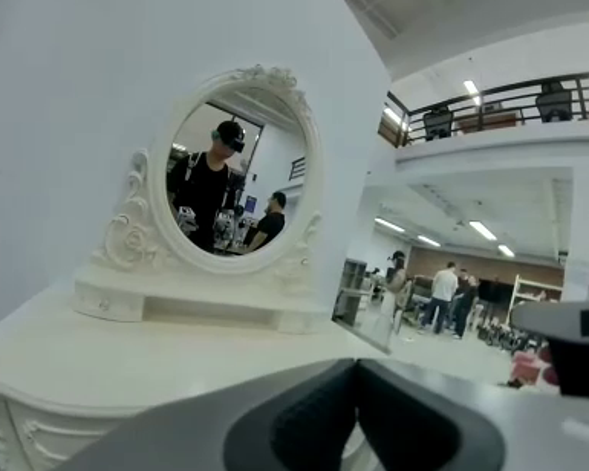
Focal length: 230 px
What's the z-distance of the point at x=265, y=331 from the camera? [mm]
671 mm
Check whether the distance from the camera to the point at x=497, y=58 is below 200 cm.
No
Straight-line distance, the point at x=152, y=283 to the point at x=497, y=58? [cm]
537.2 cm
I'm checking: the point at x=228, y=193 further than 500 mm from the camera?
Yes
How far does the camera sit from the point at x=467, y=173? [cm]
225.5 cm
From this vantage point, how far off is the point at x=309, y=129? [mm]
805 mm
